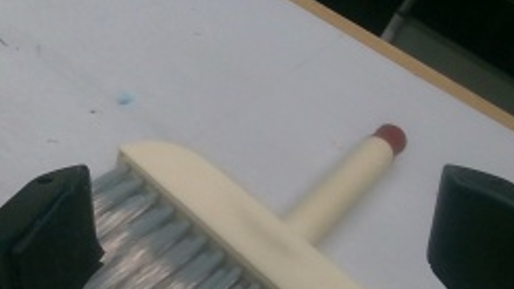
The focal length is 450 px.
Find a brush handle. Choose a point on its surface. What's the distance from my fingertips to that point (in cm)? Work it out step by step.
Where the fingertips would meet: at (262, 212), depth ≈ 11.2 cm
Brush handle: at (314, 214), depth ≈ 23.7 cm
Ahead = object depth - fingertip depth = 23.7 - 11.2 = 12.5 cm
Right of the fingertips ≈ 3.7 cm
Down from the fingertips ≈ 1.0 cm
Total distance = sqrt(ahead^2 + right^2 + down^2) = sqrt(12.5^2 + 3.7^2 + 1.0^2) = 13.1 cm
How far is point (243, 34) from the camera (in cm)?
37.1
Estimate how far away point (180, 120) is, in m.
0.27
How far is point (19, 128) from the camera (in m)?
0.22
